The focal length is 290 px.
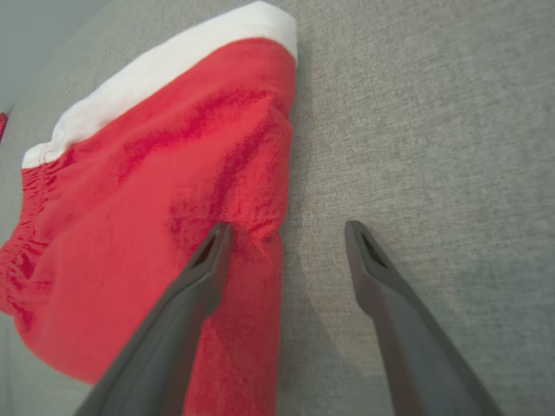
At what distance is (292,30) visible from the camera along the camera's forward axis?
11.5cm

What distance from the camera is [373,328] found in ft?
0.325

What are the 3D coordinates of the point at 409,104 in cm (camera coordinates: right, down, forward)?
(4.8, -3.8, 10.3)

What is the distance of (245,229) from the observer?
10.7cm

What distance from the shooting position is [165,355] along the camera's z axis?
0.062m

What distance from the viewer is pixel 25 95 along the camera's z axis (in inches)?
13.20

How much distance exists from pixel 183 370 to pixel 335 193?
7.7 centimetres

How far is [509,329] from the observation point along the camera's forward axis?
0.267 feet

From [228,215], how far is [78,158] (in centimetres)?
9.9

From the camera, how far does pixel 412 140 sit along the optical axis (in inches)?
3.95

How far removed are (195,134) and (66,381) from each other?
0.200 meters

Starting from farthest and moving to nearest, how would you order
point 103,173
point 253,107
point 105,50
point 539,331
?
point 105,50, point 103,173, point 253,107, point 539,331

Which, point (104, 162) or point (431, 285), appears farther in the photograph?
point (104, 162)

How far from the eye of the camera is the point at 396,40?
0.358 ft

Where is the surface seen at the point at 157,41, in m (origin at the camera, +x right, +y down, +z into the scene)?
(-0.082, -0.114, 0.192)

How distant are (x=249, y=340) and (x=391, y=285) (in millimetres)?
56

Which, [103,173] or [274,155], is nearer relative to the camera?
[274,155]

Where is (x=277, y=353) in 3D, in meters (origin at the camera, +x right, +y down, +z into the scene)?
(0.000, 0.055, 0.108)

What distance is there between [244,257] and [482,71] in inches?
4.10

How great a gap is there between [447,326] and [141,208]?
4.65 inches

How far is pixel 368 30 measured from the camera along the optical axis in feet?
0.378

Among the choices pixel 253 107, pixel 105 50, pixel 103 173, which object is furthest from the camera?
pixel 105 50
